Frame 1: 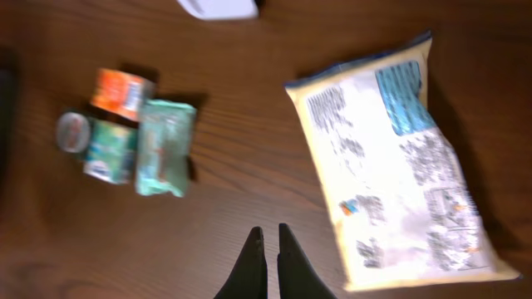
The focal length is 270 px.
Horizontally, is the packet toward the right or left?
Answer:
right
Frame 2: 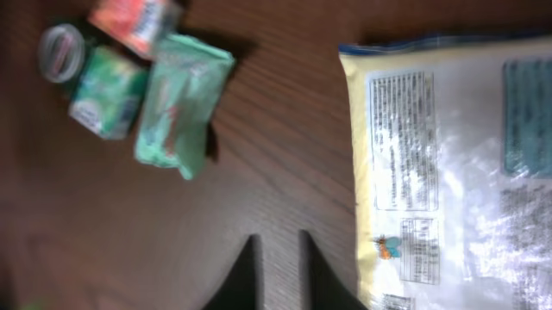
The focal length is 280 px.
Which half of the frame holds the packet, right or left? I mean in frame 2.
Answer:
left
